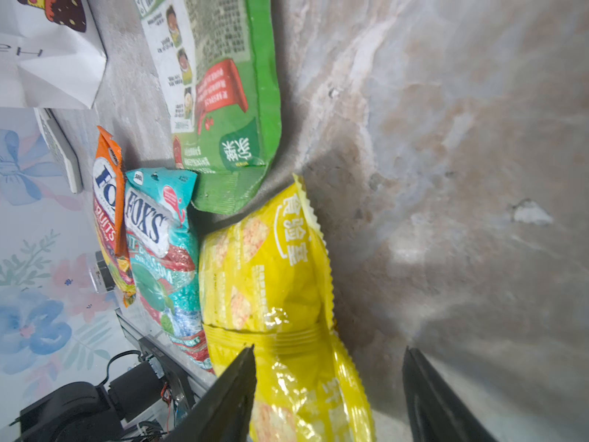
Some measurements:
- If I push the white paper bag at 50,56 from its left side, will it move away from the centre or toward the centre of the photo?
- Toward the centre
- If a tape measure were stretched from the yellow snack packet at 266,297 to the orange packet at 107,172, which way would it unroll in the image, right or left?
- Left
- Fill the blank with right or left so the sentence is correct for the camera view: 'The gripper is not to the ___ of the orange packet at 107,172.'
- Left
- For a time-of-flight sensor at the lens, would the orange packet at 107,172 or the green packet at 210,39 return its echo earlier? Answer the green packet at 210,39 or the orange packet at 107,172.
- The green packet
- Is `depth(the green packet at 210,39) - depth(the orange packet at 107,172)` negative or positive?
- Negative
